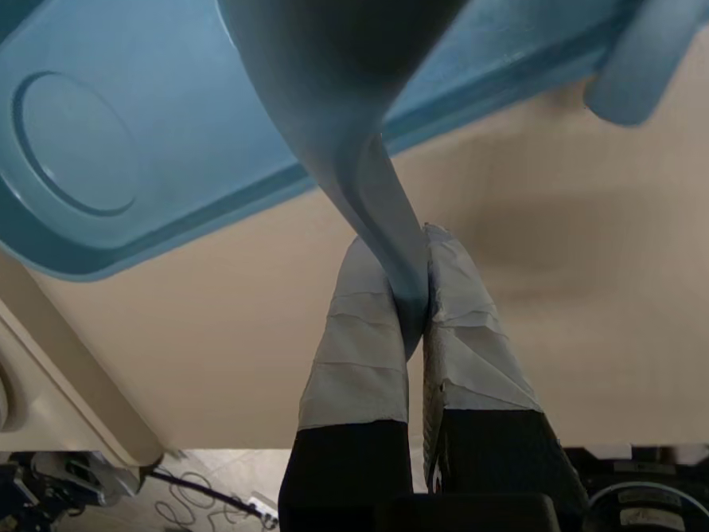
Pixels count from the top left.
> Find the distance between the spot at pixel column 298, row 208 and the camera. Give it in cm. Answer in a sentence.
It's 23.1 centimeters away.
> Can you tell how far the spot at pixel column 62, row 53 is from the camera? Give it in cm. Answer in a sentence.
It's roughly 21.2 centimeters from the lens.
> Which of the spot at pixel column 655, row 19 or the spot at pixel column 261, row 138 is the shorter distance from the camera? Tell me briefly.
The spot at pixel column 655, row 19, it seems.
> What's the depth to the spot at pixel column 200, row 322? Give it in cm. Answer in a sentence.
I'd estimate 29.8 centimeters.
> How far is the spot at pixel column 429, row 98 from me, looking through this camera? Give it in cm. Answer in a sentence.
The depth is 18.0 centimeters.
